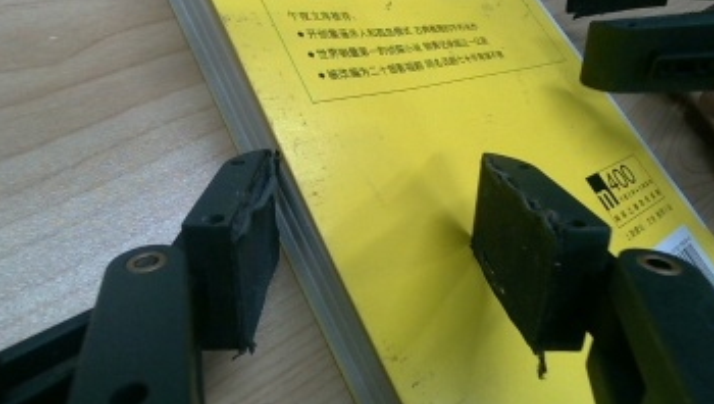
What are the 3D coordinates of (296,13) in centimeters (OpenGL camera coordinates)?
(-1.5, 4.7, -10.8)

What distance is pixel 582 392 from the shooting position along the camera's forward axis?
0.100 meters

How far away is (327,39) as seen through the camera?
0.110 m

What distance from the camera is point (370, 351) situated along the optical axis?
0.277 ft

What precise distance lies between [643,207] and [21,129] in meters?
0.184

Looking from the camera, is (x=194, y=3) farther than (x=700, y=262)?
No

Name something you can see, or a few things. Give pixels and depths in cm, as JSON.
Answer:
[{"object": "yellow cover", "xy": [406, 103], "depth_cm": 11.5}]

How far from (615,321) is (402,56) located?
8.5cm

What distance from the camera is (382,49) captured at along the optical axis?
0.120 meters

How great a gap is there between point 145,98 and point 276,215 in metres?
0.049

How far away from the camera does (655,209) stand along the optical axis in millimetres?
158

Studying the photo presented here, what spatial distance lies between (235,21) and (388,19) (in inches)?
1.95

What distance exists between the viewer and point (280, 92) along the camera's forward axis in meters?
0.096

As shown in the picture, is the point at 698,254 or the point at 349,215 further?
the point at 698,254

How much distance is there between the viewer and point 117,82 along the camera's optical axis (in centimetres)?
11.0

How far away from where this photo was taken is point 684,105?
0.751ft

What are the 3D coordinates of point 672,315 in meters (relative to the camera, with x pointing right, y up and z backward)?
(0.042, -0.015, -0.059)

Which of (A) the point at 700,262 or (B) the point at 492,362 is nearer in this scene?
(B) the point at 492,362
